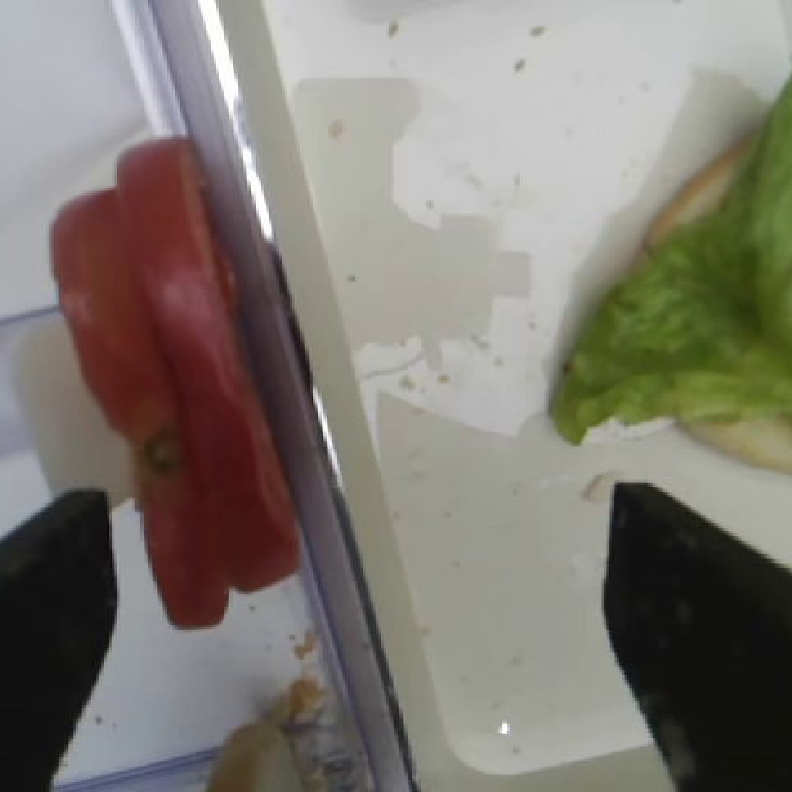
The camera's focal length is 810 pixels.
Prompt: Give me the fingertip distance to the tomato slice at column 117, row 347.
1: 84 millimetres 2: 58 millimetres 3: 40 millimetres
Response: 2

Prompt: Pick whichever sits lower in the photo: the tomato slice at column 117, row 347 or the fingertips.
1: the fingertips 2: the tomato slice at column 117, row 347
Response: 1

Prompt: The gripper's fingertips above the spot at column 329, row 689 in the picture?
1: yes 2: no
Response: 1

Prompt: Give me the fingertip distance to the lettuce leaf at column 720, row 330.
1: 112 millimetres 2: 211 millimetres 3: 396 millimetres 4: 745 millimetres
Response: 1

